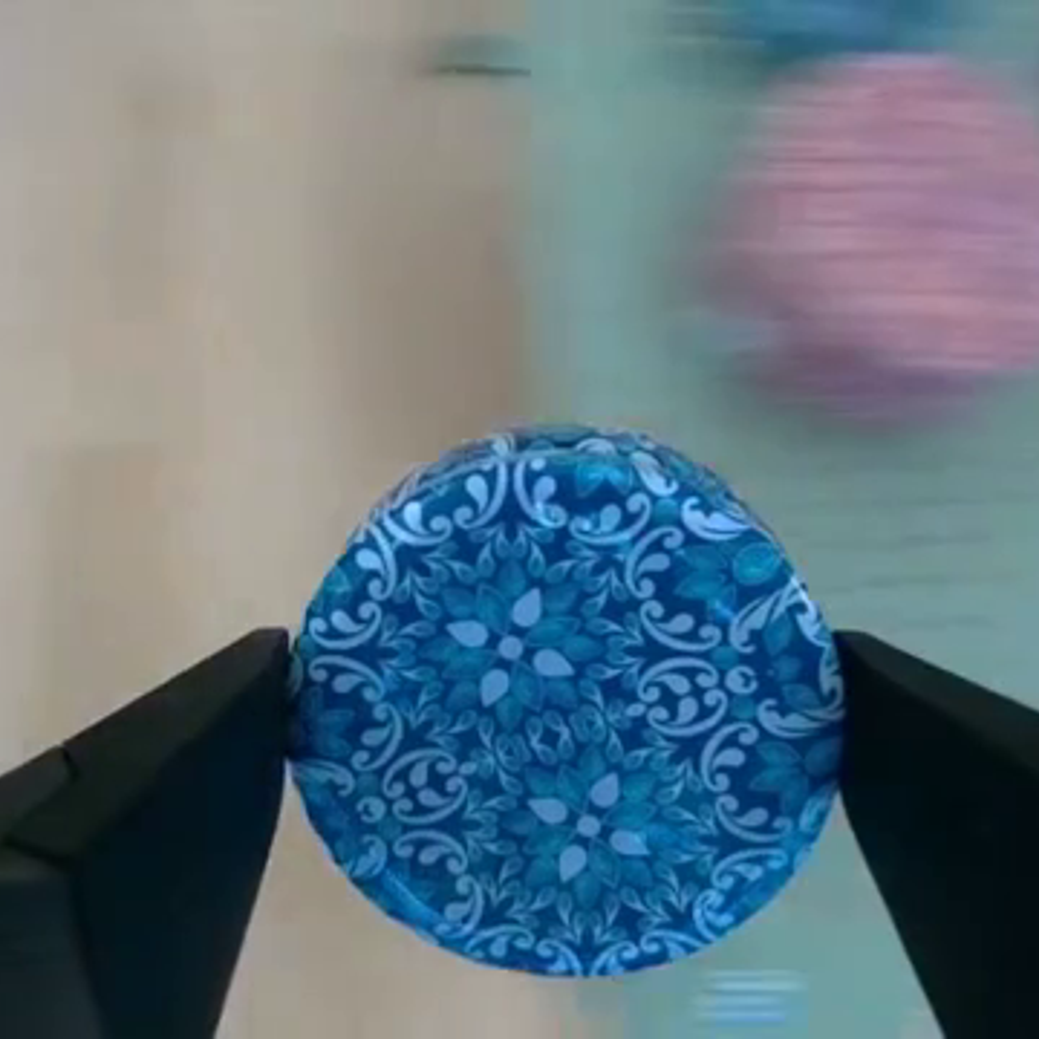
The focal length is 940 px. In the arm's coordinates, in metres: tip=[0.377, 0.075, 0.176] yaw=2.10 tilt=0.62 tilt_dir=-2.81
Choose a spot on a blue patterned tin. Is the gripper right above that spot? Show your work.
Blue patterned tin: at (567, 720)
Where the gripper would land: (570, 672)
Error right in the image ≈ -0.003 m
Error up in the image ≈ -0.005 m
Image right, in the arm's axes = (cos(yaw), sin(yaw)) = (cos(2.10), sin(2.10)) = (-0.505, 0.863)
Image up, in the arm's axes = (-sin(yaw), cos(yaw)) = (-0.863, -0.505)
Move = error right · image right + error up · image up = -0.003 · (-0.505, 0.863) + (-0.005) · (-0.863, -0.505) = (0.006, 0.000) m
Goal = tip + move = (0.377, 0.075) + (0.006, 0.000) = (0.383, 0.075) m
Length of the move = √(0.006² + 0.000²) = 0.006 m
Lined up (within 0.02 m)? 0.006 < 0.02, so yes
